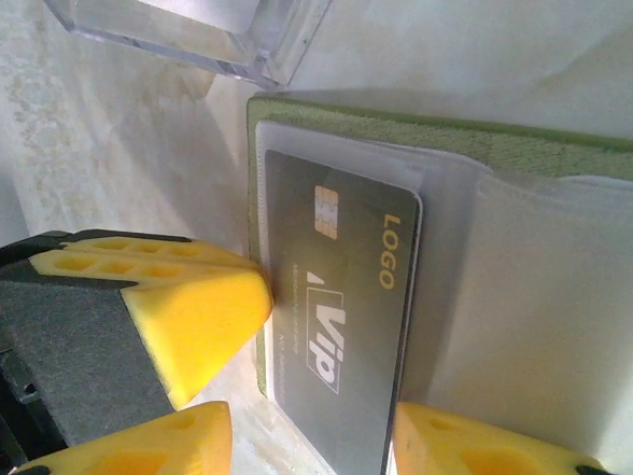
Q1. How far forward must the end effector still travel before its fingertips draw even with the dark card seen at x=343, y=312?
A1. 1.6 centimetres

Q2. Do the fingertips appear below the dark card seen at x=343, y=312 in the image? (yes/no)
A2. Yes

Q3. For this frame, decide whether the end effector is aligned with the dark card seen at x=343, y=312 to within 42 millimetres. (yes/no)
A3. Yes

